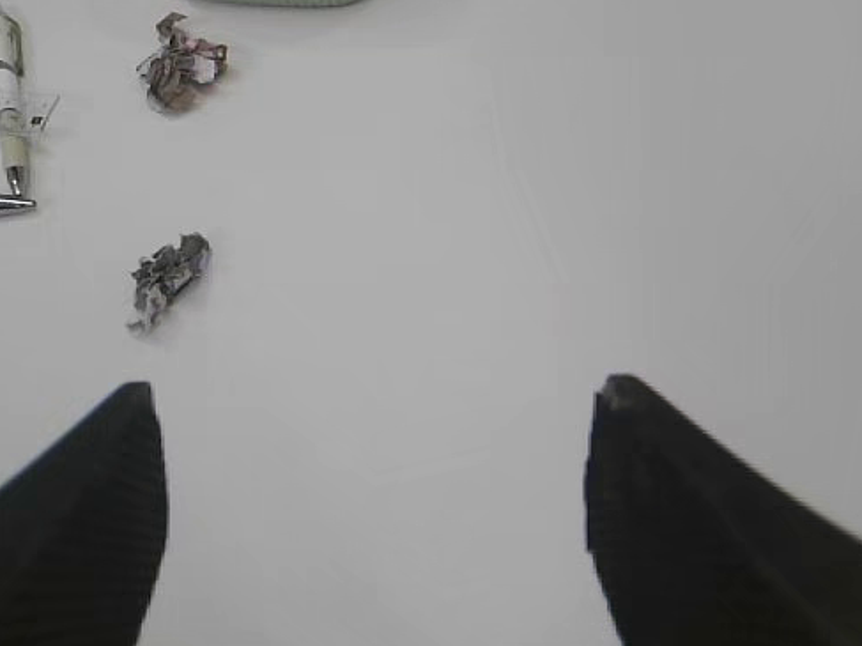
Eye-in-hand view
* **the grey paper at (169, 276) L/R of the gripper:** left
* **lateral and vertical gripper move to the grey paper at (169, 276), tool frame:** left: 9 centimeters, down: 11 centimeters
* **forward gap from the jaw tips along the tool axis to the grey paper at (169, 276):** 24 centimeters
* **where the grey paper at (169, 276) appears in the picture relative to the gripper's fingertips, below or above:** above
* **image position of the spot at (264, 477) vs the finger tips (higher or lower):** lower
